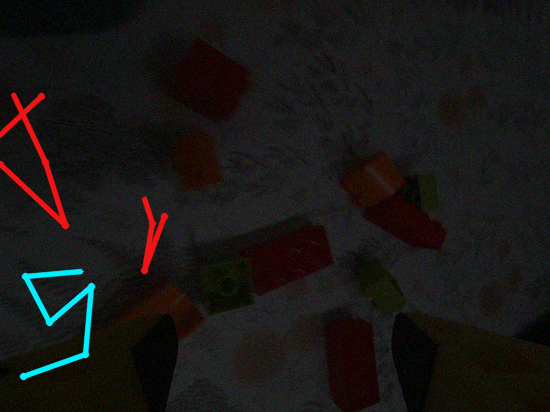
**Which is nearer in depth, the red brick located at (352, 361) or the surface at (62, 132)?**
Pretty sure it's the surface at (62, 132).

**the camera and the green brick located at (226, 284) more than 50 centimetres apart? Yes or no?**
no

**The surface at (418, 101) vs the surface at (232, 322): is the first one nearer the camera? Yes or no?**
no

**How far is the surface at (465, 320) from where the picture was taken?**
Approximately 33.4 centimetres.

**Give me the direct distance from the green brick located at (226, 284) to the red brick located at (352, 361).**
11.8 centimetres

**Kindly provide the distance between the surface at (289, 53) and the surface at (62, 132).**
My estimate is 16.9 centimetres.

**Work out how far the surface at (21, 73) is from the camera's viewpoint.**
I'd say 19.1 centimetres.

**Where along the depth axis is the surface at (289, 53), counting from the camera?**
The depth is 26.0 centimetres.

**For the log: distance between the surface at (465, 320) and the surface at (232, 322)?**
My estimate is 24.3 centimetres.

